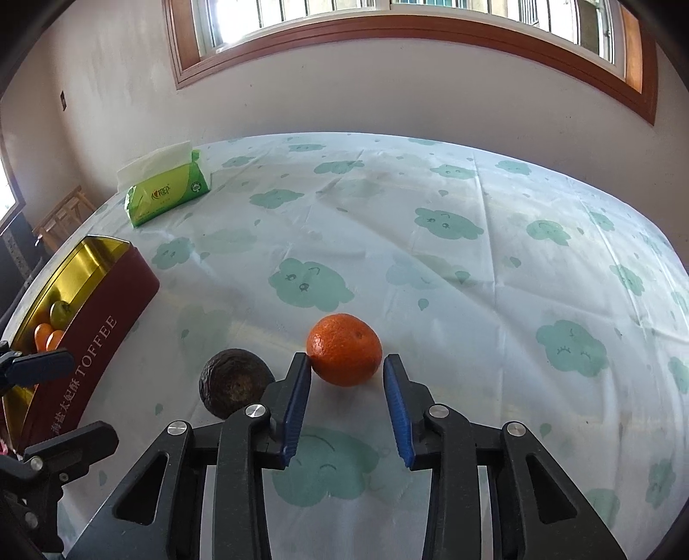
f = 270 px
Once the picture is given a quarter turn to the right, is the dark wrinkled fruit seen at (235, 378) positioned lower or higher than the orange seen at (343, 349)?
higher
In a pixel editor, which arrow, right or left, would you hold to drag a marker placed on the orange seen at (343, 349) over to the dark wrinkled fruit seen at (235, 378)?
left
